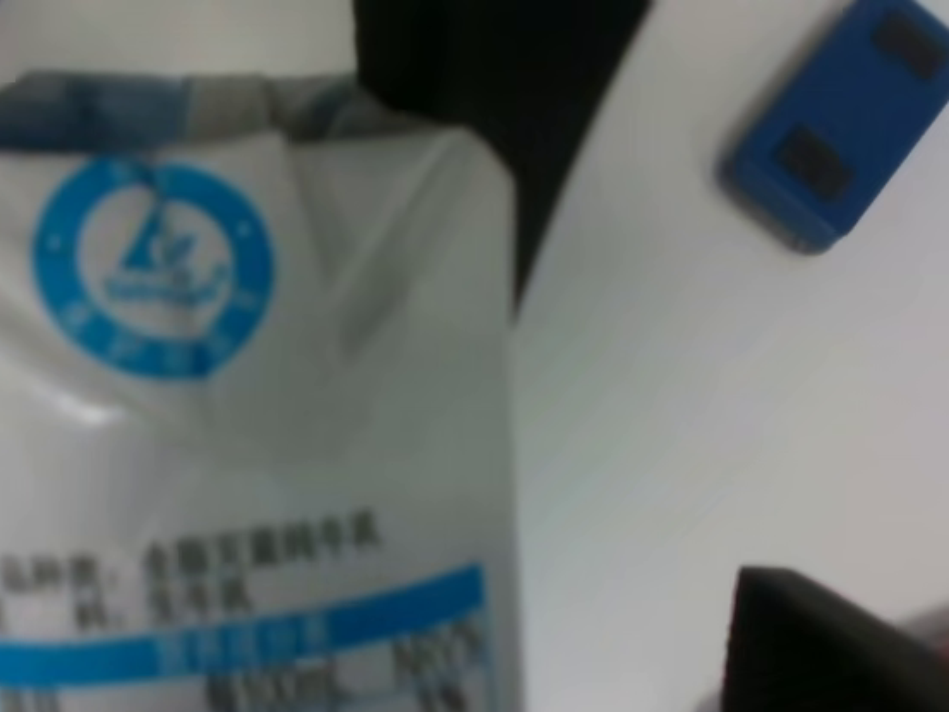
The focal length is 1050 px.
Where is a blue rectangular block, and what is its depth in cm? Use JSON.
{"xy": [846, 112], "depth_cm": 37.1}
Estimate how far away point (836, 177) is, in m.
0.367
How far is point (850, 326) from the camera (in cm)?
39.9
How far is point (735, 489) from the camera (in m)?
0.384
